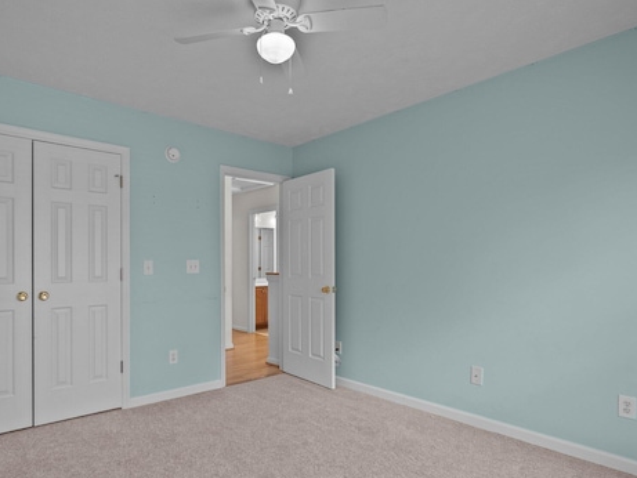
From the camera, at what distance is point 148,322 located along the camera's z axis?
10.6 feet

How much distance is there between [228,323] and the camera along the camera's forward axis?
5893 mm

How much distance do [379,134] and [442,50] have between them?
3.76 ft

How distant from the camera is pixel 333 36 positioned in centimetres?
239

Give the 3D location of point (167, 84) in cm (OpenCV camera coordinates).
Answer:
(-108, -108, 289)

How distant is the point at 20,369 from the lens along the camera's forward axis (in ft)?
8.36

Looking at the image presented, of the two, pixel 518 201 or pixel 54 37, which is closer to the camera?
pixel 54 37

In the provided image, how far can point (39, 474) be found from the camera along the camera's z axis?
1973mm

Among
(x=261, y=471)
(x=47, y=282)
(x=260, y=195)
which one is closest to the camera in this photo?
(x=261, y=471)

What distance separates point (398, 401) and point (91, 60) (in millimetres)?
3359

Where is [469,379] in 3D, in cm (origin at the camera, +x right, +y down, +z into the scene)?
(109, 104, 302)

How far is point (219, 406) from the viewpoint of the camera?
315 cm

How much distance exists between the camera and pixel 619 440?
7.85ft

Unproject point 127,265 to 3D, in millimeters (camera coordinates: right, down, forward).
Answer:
(-1550, 222, 3126)

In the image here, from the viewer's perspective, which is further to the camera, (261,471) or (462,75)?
(462,75)

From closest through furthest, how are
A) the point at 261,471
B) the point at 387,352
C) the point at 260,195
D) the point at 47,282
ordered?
the point at 261,471 → the point at 47,282 → the point at 387,352 → the point at 260,195

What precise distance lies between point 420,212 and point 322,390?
181 cm

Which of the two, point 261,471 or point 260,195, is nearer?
point 261,471

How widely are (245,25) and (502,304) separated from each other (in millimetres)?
2390

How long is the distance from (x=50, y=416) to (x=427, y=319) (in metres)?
2.95

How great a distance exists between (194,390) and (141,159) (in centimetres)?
207

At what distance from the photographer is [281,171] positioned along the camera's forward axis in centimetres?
443

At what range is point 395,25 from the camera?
2.34m
